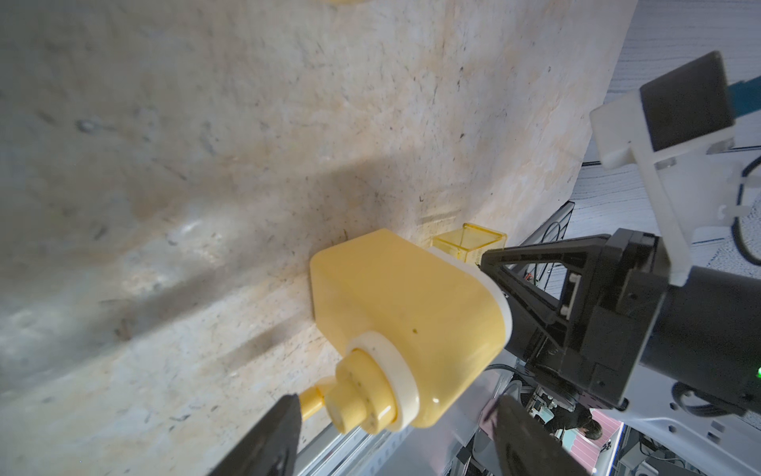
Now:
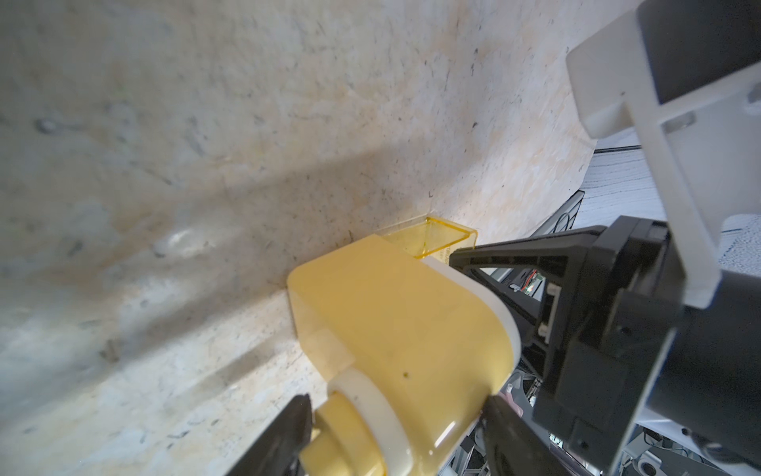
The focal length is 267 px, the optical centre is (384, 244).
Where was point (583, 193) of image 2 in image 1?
[573, 204]
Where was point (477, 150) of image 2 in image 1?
[465, 159]
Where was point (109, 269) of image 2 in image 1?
[128, 253]
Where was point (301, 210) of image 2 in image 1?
[299, 208]
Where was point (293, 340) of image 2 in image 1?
[289, 332]
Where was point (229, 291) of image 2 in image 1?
[232, 280]
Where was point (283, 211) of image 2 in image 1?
[284, 208]
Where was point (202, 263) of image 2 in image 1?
[209, 252]
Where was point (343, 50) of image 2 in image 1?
[339, 67]
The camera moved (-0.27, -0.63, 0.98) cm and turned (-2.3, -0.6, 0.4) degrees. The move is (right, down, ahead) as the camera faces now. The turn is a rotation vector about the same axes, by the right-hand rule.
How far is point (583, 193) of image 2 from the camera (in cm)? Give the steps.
Match in image 1: (573, 204)
Lens distortion: small
Without the rotation = (573, 204) rotated by (2.3, 0.6, -0.4) degrees = (578, 191)
Parallax in x = 578 - 583 = -5 px, too small to triangulate
Depth ≈ 47.2 cm
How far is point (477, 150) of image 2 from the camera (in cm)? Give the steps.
Match in image 1: (465, 159)
Lens distortion: small
Without the rotation = (465, 159) rotated by (2.3, 0.6, -0.4) degrees = (469, 146)
Parallax in x = 469 - 477 = -8 px, too small to triangulate
Depth ≈ 18.5 cm
